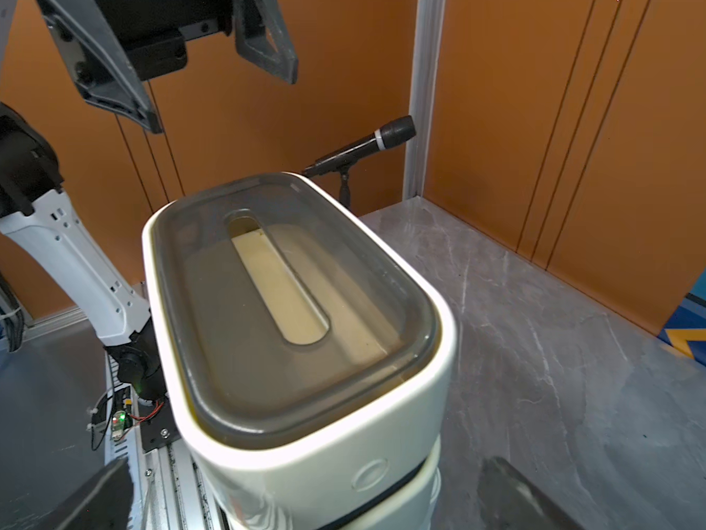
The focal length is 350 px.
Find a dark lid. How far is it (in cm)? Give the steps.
Position in the image: (301, 319)
Edges: (174, 339), (401, 268)
Size in pixels = √((401 - 174)² + (339 - 268)²) = 238 px
Real size ≈ 10.2 cm
Distance = focal length × real size / size in pixels = 350 × 10.2 / 238 = 15.0 cm
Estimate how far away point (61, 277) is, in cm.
41.8
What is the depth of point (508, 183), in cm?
76.8
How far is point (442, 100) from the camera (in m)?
0.857
